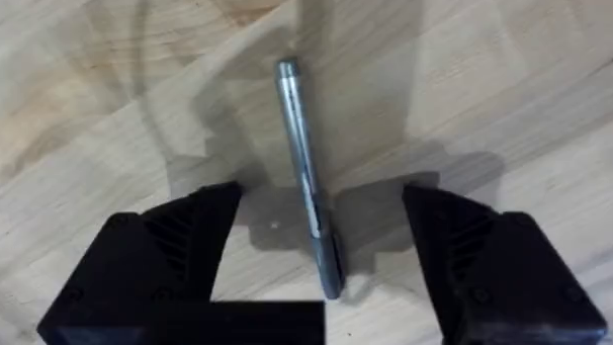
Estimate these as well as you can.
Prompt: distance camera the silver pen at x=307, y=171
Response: About 19.1 centimeters from the camera.

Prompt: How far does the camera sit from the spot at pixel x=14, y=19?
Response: About 17.3 centimeters from the camera.

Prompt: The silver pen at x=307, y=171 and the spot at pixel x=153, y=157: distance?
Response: I'd say 8.2 centimeters.

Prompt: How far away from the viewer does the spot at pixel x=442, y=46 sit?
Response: The depth is 17.4 centimeters.

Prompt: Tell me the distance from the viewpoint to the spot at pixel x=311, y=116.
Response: Approximately 18.8 centimeters.

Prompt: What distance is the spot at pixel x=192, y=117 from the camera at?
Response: The camera is 19.0 centimeters from the spot at pixel x=192, y=117.

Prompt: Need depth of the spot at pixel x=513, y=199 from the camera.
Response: Estimated at 20.6 centimeters.

